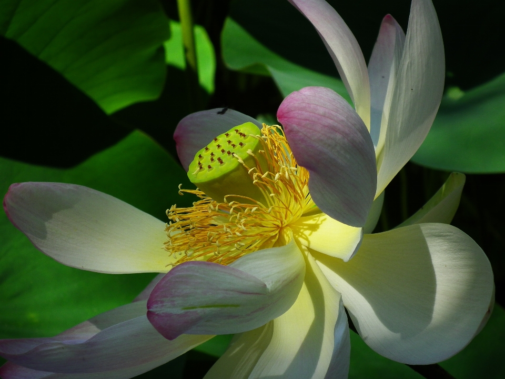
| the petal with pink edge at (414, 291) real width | 63 mm |
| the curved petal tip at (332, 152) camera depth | 305 mm |
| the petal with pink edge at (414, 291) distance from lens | 328 mm |
